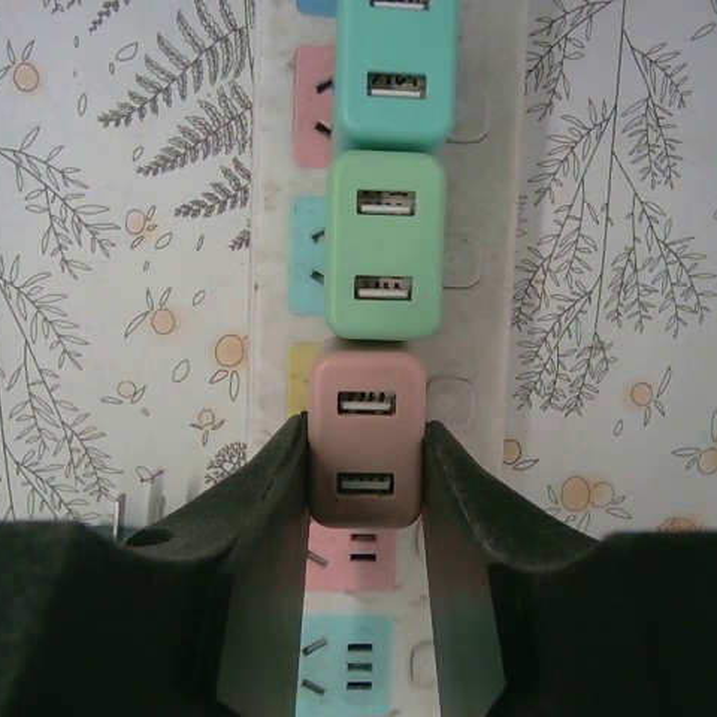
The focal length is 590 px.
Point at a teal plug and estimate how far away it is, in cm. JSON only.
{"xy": [398, 61], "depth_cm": 12.2}
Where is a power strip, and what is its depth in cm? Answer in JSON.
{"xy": [490, 196], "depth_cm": 17.1}
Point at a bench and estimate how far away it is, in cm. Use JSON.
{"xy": [45, 224], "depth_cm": 19.3}
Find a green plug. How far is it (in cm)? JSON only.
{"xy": [386, 247], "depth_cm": 12.5}
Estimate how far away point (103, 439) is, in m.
0.20
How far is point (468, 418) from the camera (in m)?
0.18
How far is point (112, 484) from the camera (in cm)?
20.3
